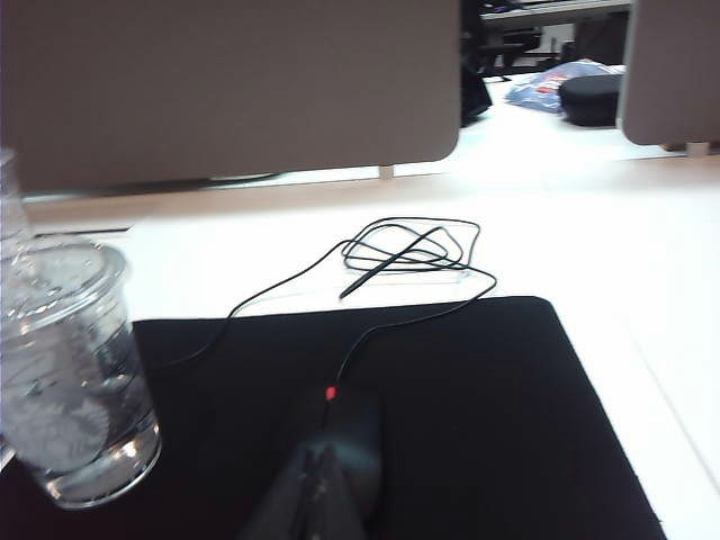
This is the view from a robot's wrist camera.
When pixel 45,99 and pixel 322,276 are compared by camera distance, the farther is pixel 45,99.
Pixel 543,84 sits 103.2 centimeters from the camera.
The depth of pixel 233,194 is 72.5 centimeters.
Of the two, pixel 312,249 and pixel 600,305, the one nearest the camera is pixel 600,305.
The Euclidean distance from pixel 312,249 to pixel 543,84 measures 72.8 centimeters.
